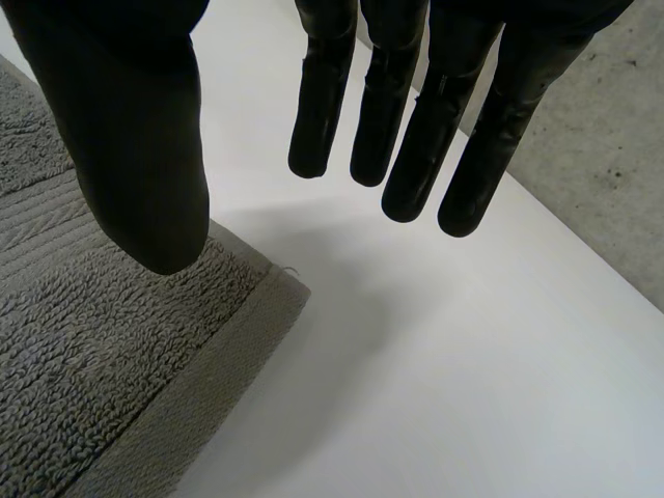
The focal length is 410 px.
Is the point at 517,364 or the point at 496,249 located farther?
the point at 496,249

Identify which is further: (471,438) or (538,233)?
(538,233)

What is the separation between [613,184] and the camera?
46.5 cm

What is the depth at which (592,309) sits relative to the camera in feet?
1.162

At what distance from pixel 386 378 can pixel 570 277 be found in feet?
0.940

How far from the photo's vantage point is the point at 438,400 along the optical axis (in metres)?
0.186

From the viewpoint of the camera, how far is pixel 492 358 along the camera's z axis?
22.9 centimetres

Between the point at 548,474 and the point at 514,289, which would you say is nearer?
the point at 548,474

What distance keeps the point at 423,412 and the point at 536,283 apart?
0.207 metres

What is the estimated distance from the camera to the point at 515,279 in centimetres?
31.7

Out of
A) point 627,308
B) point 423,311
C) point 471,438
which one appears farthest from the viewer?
point 627,308

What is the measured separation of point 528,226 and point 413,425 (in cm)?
32.4

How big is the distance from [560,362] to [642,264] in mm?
291

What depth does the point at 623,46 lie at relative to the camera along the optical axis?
1.439ft

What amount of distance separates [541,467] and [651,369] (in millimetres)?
213

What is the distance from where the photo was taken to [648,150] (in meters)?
0.439

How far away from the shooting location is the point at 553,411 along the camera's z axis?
22.2 centimetres

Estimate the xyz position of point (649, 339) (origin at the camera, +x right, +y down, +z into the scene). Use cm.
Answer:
(29.6, 8.7, 37.2)

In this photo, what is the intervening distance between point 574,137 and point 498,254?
9.89 inches

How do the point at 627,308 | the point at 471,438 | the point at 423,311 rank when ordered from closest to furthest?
the point at 471,438
the point at 423,311
the point at 627,308

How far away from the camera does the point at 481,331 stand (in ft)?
0.796

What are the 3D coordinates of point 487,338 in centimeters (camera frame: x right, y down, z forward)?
(9.3, 5.5, 23.9)

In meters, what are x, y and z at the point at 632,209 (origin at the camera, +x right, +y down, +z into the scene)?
(0.344, -0.041, 0.458)
